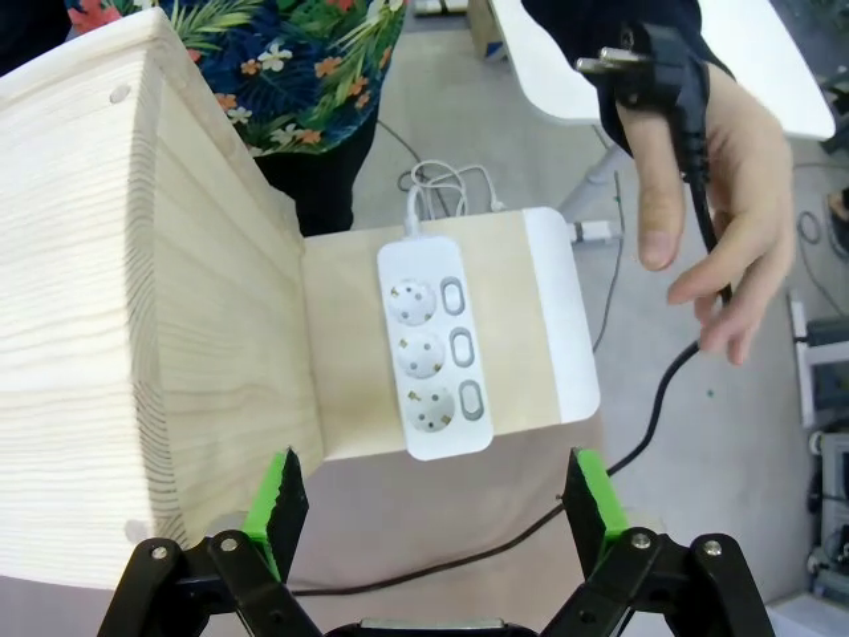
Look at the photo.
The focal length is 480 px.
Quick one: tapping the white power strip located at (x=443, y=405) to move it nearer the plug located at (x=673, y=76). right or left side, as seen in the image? left
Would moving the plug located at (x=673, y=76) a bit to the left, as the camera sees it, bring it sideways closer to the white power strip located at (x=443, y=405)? yes
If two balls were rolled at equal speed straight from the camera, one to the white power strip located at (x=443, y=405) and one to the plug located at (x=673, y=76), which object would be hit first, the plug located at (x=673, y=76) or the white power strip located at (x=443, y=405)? the plug
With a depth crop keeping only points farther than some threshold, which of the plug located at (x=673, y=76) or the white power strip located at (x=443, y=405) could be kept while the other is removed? the white power strip
